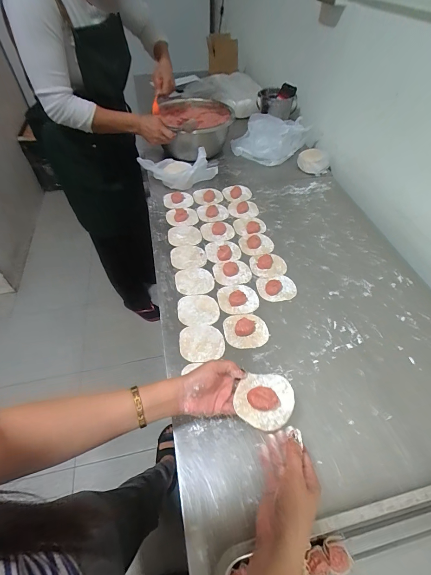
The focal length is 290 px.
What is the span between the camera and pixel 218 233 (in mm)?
770

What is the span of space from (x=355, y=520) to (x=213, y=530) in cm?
18.3

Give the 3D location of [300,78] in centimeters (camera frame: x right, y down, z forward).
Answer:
(30.5, -75.4, 104.9)

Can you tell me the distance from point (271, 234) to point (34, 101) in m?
0.897

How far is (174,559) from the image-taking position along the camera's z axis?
1.168 metres

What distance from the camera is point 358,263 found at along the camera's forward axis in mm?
710

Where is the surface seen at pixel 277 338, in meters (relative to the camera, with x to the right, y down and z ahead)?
(0.122, 0.101, 0.579)

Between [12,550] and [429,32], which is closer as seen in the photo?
[12,550]

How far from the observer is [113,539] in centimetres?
41.4

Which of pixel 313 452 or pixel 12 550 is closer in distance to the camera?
pixel 12 550

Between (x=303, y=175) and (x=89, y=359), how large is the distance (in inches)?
61.36

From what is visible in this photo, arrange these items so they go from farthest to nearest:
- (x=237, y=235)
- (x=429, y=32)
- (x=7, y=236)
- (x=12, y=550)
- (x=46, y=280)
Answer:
(x=46, y=280) → (x=7, y=236) → (x=429, y=32) → (x=237, y=235) → (x=12, y=550)

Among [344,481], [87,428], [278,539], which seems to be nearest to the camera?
[278,539]

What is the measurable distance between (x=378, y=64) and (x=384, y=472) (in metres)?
1.168

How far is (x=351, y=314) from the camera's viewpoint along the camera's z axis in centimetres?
61.6

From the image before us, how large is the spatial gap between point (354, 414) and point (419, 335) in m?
0.232

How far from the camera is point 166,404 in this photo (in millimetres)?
404

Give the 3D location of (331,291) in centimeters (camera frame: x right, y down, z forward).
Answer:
(26.2, 0.9, 65.6)

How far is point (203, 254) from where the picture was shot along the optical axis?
724 millimetres

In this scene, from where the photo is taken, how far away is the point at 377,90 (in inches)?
40.91

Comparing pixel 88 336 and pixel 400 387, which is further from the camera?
pixel 88 336

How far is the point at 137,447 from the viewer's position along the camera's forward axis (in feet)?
3.841

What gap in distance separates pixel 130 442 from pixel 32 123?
1308 millimetres
